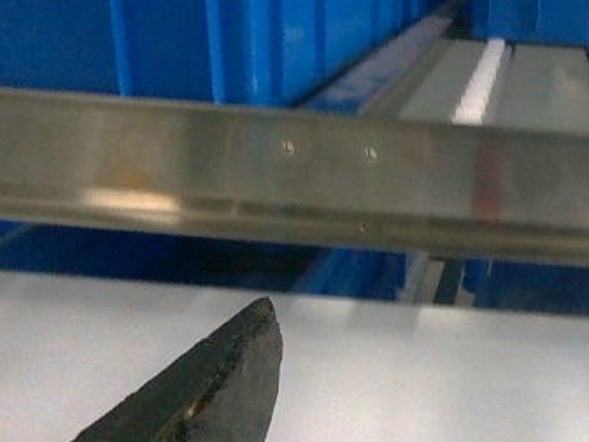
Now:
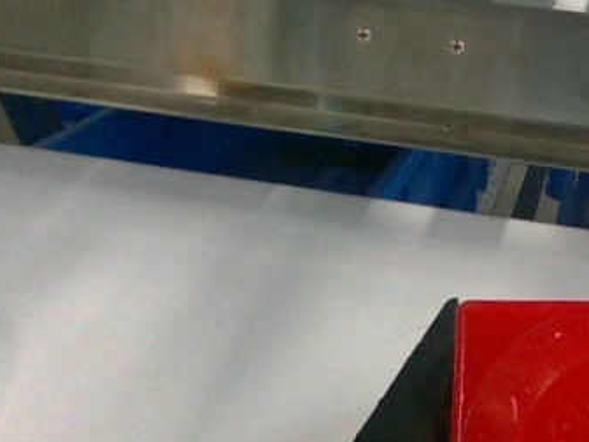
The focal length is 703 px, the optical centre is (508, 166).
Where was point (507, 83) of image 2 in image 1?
[414, 185]
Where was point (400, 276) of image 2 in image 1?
[323, 364]
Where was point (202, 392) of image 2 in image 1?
out of view
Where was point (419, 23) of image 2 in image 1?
[336, 137]
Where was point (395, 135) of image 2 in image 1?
[316, 235]
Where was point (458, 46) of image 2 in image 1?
[371, 155]
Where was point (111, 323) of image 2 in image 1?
[42, 428]
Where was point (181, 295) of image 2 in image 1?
[112, 396]
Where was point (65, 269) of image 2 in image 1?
out of view
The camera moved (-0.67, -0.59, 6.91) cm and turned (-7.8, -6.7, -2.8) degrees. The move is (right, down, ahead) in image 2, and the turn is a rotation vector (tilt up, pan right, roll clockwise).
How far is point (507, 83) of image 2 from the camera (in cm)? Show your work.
Match in image 1: (414, 185)
Lens distortion: small
Without the rotation = (414, 185) rotated by (7.8, 6.7, 2.8) degrees = (498, 87)
Disparity in x = 498 − 507 = -9 px, too small to triangulate
Estimated depth ≈ 41.2 cm
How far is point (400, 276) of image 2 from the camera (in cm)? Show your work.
Match in image 1: (323, 364)
Lens distortion: small
Without the rotation = (323, 364) rotated by (7.8, 6.7, 2.8) degrees = (406, 254)
Disparity in y = 254 − 276 = -22 px
Pixels from centre = 254 − 166 = 88 px
Depth = (focal length × move down − pixels from centre × move ahead) ÷ disparity = (703 × (-0.59) − 88 × 6.91) ÷ (-22) = (-414.77 − 608.08) ÷ (-22) = -1022.85 ÷ (-22) = 46.5 cm
